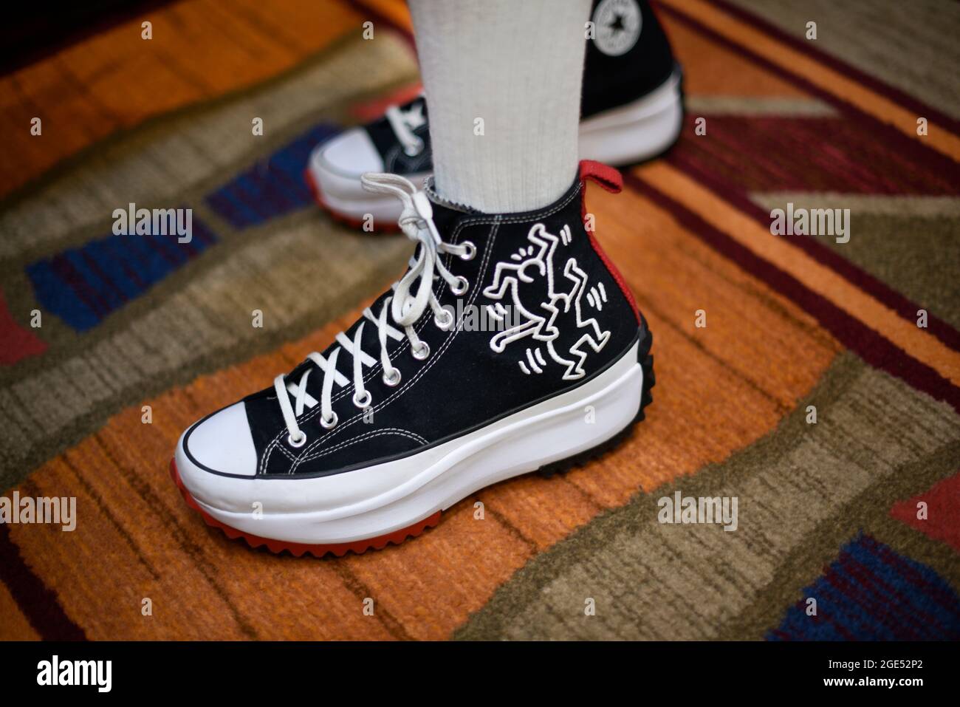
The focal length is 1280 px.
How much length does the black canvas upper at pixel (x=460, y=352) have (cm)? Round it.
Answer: approx. 23 cm
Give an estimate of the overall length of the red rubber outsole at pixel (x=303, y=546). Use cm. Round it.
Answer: approx. 15 cm
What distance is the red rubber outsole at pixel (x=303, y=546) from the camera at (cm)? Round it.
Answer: approx. 75 cm
